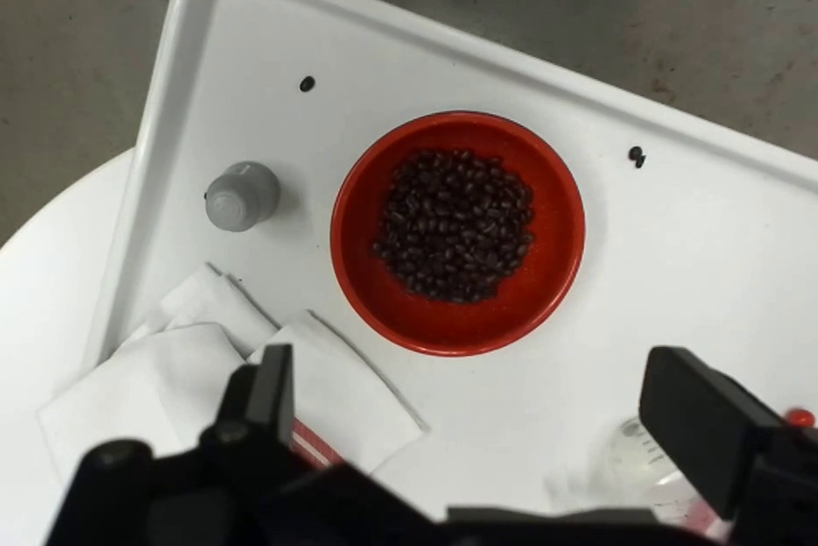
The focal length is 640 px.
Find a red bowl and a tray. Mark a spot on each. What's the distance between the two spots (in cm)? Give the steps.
Red bowl: pixel (434, 328), depth ≈ 45.6 cm
Tray: pixel (742, 271), depth ≈ 46.0 cm
Gap in the image plane ≈ 22.4 cm
Depth gap = 46.0 - 45.6 = 0.4 cm
Total distance = sqrt(gap in the image plane^2 + depth gap^2) = sqrt(22.4^2 + 0.4^2) = 22.4 cm
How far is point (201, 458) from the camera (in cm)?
11.4
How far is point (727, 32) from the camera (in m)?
1.087
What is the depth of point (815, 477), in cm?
10.5
